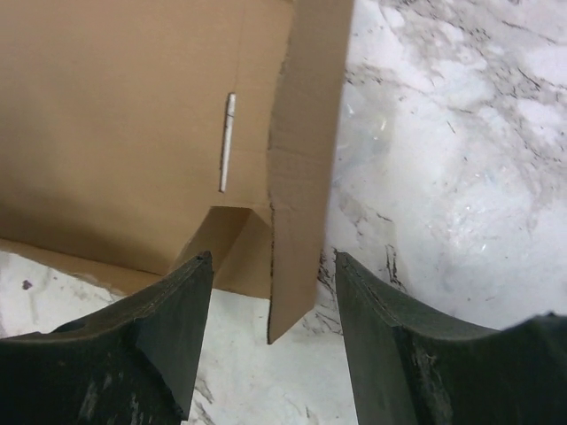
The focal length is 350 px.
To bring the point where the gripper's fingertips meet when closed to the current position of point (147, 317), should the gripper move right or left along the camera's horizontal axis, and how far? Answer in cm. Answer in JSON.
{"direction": "left", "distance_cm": 2.6}

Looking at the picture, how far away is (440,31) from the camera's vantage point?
175mm

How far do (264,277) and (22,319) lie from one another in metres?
0.208

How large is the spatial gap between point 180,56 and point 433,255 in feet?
0.627

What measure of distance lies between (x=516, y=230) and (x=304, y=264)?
0.354ft

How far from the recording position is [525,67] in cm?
16.6

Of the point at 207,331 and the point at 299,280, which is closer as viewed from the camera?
the point at 299,280

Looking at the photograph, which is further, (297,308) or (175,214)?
(175,214)

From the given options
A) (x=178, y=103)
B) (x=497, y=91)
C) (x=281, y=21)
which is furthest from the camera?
(x=178, y=103)

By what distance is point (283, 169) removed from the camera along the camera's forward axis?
150 millimetres

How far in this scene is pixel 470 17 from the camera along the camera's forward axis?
0.561 ft

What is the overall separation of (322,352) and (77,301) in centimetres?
18.3

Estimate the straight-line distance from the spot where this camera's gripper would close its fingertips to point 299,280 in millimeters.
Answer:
34

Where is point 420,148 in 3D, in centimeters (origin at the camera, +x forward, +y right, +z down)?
(18.2, 7.1, -3.5)

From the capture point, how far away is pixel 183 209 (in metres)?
0.223

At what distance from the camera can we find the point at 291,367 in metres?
0.212

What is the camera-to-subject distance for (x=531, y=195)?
0.557ft

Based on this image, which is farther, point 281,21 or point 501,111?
point 281,21

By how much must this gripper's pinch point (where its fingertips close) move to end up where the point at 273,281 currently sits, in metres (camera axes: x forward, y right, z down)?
(0.001, 0.000, 0.009)

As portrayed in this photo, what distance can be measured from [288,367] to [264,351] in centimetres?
1.7

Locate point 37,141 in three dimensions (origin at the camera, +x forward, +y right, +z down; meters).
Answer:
(0.250, -0.181, -0.054)

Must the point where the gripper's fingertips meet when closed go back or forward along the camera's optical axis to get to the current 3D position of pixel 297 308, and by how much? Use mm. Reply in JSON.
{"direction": "forward", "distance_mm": 32}

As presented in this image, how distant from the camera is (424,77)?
0.179 meters

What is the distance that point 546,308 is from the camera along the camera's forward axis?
172 millimetres

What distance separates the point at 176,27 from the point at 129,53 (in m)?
0.037

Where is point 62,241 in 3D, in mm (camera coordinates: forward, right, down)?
(251, -164, 19)

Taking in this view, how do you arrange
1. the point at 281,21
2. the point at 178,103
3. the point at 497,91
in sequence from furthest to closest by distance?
the point at 178,103 → the point at 281,21 → the point at 497,91
